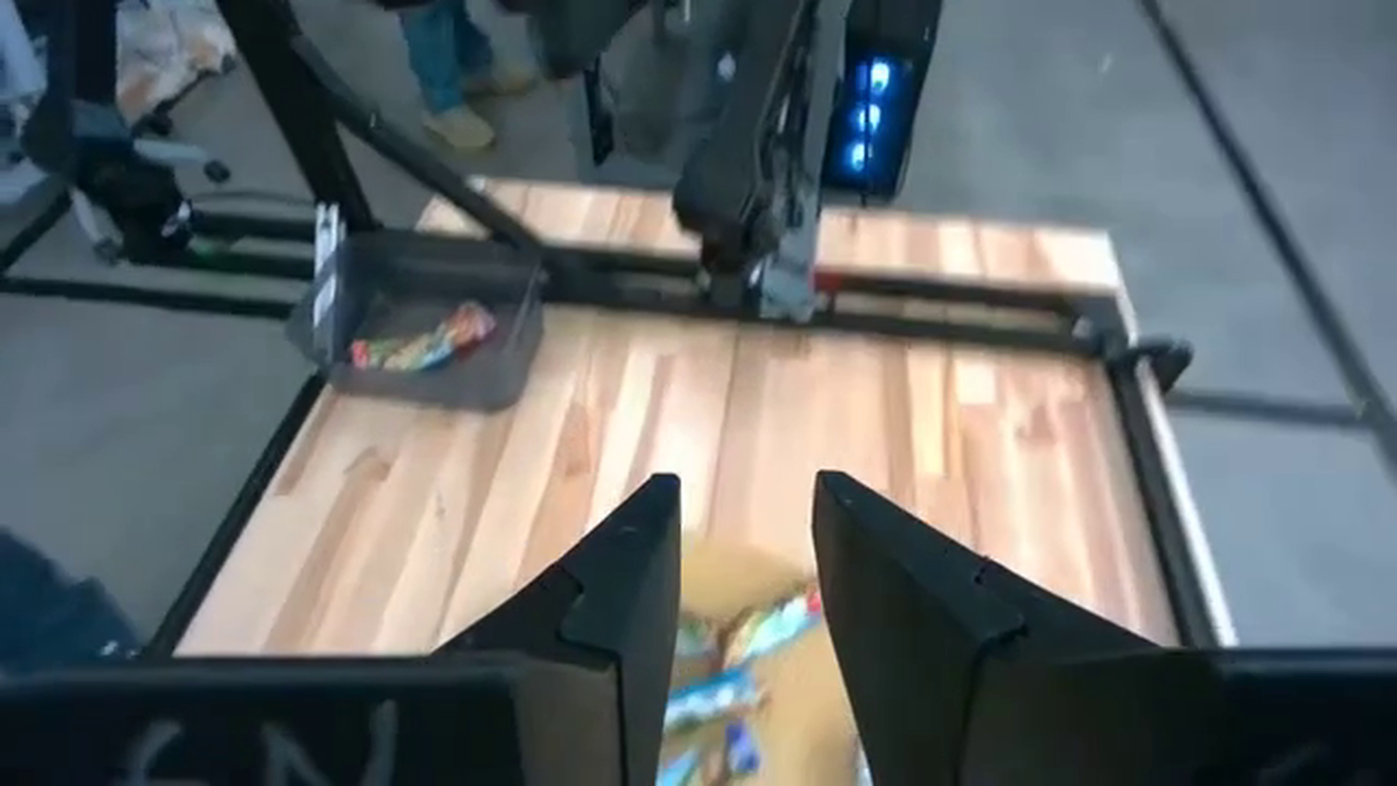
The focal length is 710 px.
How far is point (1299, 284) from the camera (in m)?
1.905
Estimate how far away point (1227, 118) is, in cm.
238.5
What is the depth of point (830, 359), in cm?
67.5
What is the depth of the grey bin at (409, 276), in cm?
68.4
